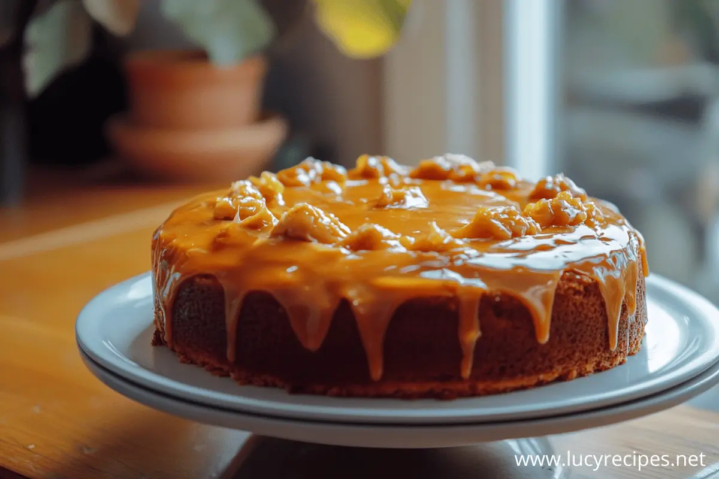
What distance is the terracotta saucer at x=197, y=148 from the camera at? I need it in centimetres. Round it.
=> 116 cm
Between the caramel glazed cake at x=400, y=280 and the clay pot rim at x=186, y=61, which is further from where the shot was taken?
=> the clay pot rim
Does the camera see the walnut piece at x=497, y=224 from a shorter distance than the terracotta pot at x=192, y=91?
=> yes
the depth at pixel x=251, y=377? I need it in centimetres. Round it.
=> 71 cm
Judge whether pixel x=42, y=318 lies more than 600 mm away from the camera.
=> yes
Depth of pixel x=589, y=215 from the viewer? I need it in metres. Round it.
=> 0.76 m
